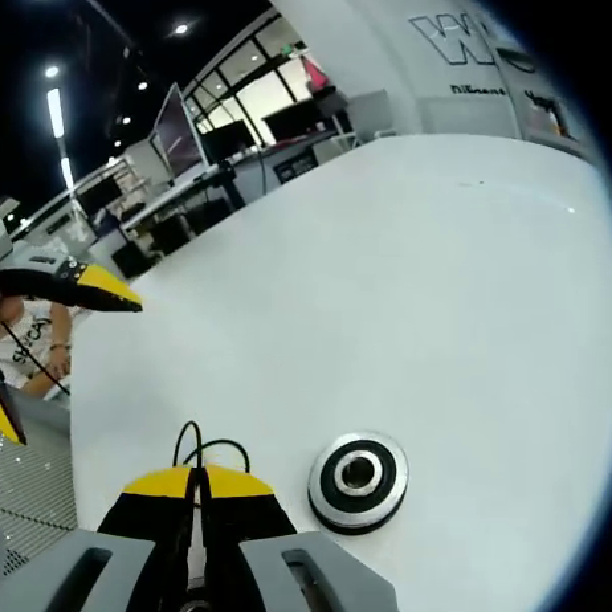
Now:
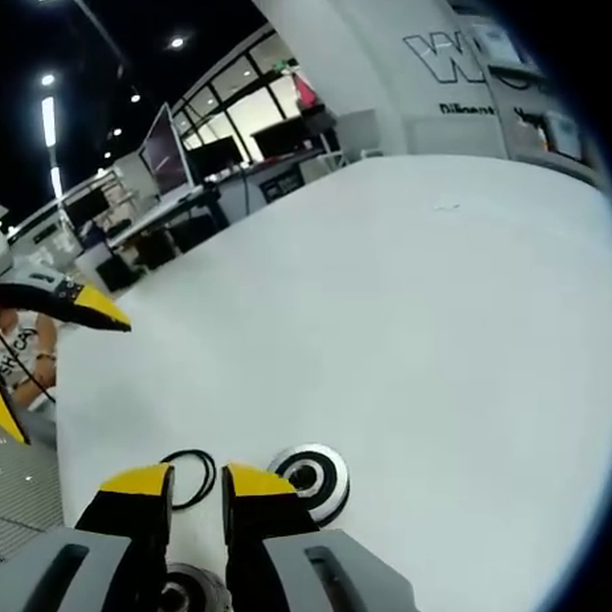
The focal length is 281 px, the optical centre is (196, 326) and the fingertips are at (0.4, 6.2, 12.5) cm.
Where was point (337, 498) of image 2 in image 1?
[396, 496]
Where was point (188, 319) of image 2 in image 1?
[207, 302]
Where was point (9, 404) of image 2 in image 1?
[4, 400]
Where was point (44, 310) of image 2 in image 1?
[48, 295]
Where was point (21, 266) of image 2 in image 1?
[21, 251]
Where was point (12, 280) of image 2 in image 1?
[11, 265]
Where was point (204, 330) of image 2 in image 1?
[225, 312]
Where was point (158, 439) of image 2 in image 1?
[176, 431]
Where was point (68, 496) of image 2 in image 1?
[80, 493]
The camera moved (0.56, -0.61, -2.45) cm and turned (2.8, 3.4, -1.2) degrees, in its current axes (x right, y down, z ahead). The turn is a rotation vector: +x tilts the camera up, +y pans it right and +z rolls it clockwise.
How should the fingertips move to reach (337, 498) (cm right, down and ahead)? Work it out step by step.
Match in image 1: (396, 496)
Lens distortion: too large to triangulate
Depth: about 9.4 cm
Right of the camera: about 6.1 cm
Down from the camera: about 7.5 cm
From the fingertips = (right, down, depth) - fingertips = (6.1, 7.5, 9.4) - (0.4, 6.2, 12.5) = (5.7, 1.3, -3.1) cm
Would the fingertips close on that exact spot? no
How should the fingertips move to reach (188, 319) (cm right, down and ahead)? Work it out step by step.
Match in image 1: (207, 302)
Lens distortion: small
With the camera's turn undone = (207, 302) rotated by (-2.8, -3.4, 1.2) degrees = (191, 316)
Parallax in x = 191 - 188 = 3 px, too small to triangulate
Depth: about 33.9 cm
Right of the camera = (x - centre x) * depth / focal length = (188 - 196) * 33.9 / 281 = -1.0 cm
Down from the camera = (y - centre y) * depth / focal length = (319 - 326) * 33.9 / 281 = -0.8 cm
From the fingertips = (right, down, depth) - fingertips = (-1.0, -0.8, 33.9) - (0.4, 6.2, 12.5) = (-1.4, -7.0, 21.4) cm
Would the fingertips close on that exact spot? no
